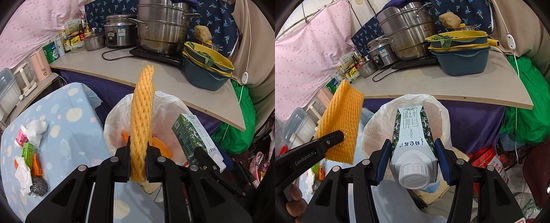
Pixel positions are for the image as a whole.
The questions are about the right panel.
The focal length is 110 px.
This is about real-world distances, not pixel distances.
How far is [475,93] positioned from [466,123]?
24.8 cm

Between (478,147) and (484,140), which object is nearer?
(484,140)

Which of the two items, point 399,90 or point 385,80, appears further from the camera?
point 385,80

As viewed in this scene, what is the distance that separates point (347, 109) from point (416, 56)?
43.6 centimetres

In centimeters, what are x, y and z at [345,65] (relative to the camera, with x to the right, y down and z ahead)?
(-79.7, -58.0, 97.0)

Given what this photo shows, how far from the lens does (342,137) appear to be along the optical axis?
0.423 ft

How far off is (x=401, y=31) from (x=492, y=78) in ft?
1.35

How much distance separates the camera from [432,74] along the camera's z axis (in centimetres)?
39.9

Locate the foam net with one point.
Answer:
[342,123]

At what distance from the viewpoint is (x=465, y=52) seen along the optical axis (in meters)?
0.23

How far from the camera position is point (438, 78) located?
35.4 centimetres

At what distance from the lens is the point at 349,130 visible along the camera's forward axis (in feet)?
0.49

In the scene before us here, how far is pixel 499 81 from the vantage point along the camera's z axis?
0.24 m

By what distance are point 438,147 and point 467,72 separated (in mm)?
308

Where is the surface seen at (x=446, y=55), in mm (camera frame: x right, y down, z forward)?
(99, -178, 271)

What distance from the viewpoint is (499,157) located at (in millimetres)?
505

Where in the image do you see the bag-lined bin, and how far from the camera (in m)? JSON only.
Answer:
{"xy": [376, 123], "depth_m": 0.337}

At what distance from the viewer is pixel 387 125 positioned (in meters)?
0.36
